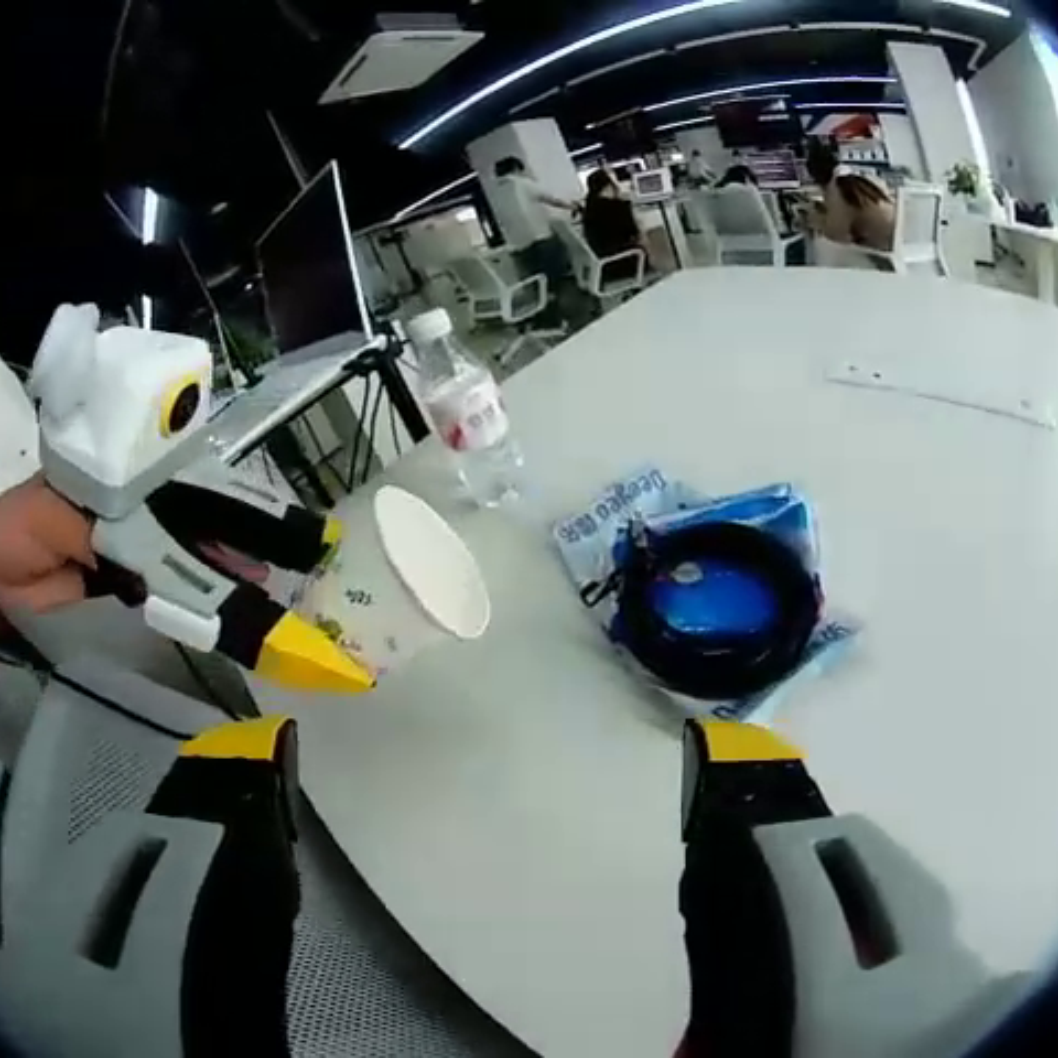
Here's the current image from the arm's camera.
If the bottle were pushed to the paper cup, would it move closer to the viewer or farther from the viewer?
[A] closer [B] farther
A
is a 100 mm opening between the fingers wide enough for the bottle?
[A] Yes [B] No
A
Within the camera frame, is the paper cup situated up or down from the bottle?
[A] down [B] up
A
